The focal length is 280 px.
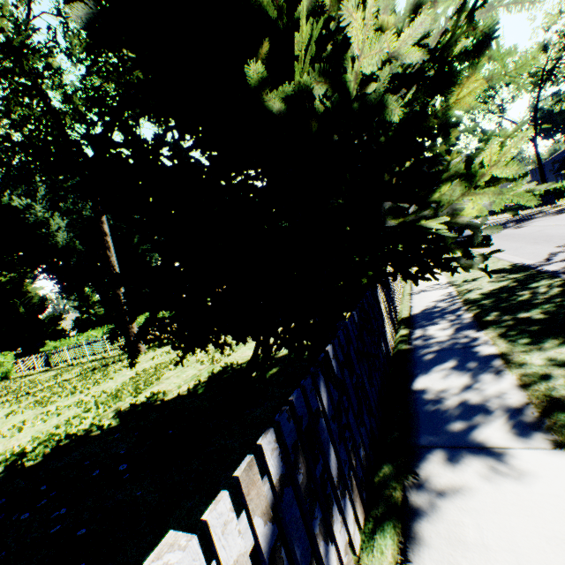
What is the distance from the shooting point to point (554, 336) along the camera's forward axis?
3832mm

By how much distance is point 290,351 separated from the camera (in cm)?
361

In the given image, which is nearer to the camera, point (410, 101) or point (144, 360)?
point (410, 101)

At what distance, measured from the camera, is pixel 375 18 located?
3.24 meters

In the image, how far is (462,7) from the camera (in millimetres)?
2664

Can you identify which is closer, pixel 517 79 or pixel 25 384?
pixel 517 79

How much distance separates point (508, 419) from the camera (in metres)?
2.64

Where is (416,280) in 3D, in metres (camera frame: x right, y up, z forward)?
(1.97, 0.03, 4.16)

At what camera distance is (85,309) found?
53531mm

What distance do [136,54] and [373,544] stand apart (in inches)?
169

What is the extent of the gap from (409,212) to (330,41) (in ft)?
7.71

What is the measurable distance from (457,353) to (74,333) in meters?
90.9

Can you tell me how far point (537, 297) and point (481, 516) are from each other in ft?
17.1

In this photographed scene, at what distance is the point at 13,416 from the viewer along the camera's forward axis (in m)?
9.59

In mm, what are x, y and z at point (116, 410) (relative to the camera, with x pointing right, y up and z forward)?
(-3992, -3082, 6777)

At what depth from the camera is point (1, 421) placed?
9.36 meters

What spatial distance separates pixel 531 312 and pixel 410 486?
4.29 meters

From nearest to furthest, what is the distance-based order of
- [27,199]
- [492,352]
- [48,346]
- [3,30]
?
1. [492,352]
2. [3,30]
3. [48,346]
4. [27,199]

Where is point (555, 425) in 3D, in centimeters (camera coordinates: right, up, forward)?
(233, -121, 241)

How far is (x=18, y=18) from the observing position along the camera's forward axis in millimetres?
11195

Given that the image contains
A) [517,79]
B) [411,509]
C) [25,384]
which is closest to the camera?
[411,509]

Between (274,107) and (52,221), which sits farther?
(52,221)

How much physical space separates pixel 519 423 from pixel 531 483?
0.70 m
